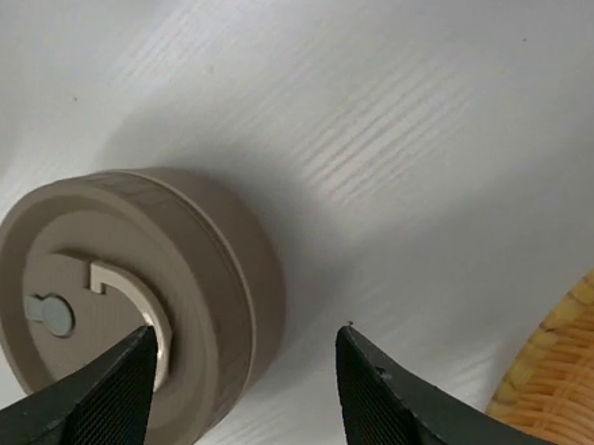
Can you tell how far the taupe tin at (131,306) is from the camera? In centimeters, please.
18.5 centimeters.
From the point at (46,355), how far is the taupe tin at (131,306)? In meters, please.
0.058 meters.
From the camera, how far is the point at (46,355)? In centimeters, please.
21.0 centimeters.
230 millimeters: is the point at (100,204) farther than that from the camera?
No.
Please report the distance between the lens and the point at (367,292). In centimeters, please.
21.7 centimeters.
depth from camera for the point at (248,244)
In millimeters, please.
209 millimeters.
